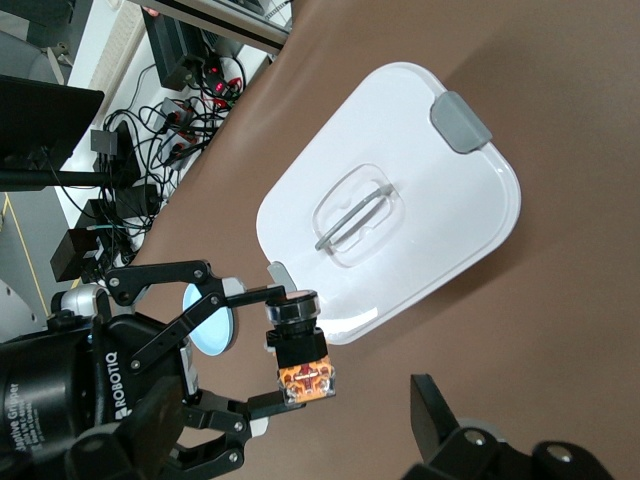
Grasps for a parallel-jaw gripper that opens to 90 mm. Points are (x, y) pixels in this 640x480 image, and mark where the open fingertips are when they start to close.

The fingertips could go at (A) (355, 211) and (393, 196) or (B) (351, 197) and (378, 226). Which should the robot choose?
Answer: B

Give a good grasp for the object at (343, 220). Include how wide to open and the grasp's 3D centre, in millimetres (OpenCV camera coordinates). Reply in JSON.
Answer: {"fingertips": [[350, 196], [375, 233]], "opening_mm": 54, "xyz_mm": [47, -32, 447]}

